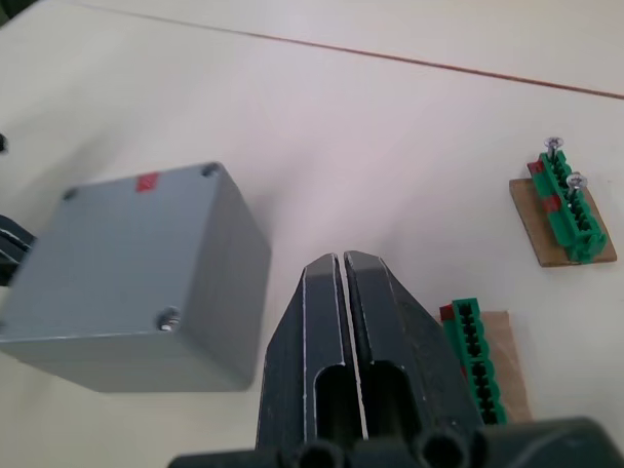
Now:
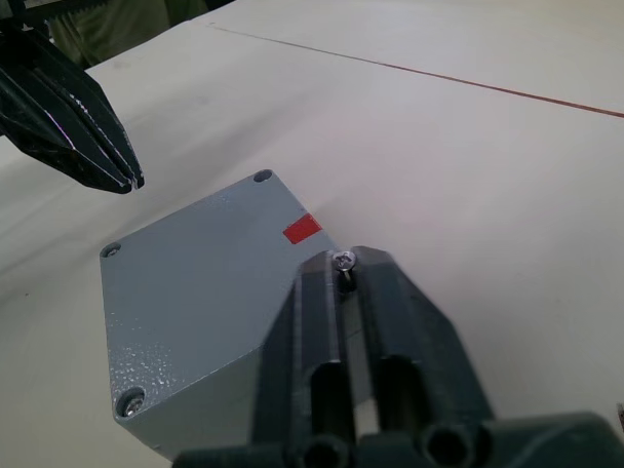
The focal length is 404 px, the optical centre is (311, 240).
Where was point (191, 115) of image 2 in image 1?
[74, 102]
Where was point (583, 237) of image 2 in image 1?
[428, 172]
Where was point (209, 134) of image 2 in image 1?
[96, 121]
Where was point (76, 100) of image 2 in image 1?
out of view
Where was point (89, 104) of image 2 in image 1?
out of view
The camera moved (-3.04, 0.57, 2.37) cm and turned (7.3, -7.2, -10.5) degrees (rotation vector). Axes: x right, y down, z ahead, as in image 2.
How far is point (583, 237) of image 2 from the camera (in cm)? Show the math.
In image 1: (428, 172)
Lens distortion: small
Without the rotation = (428, 172) rotated by (-7.3, 7.2, 10.5) degrees = (490, 250)
Shift in x = 490 − 583 = -93 px
Pixels from centre = 490 − 311 = 179 px
Depth = (focal length × move right − pixels from centre × move ahead) ÷ shift = (404 × (-3.04) − 179 × 2.37) ÷ (-93) = (-1228.16 − 424.23) ÷ (-93) = -1652.39 ÷ (-93) = 17.8 cm
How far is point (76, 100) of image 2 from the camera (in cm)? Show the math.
In image 1: out of view, so can't triangulate
Depth ≈ 12.3 cm
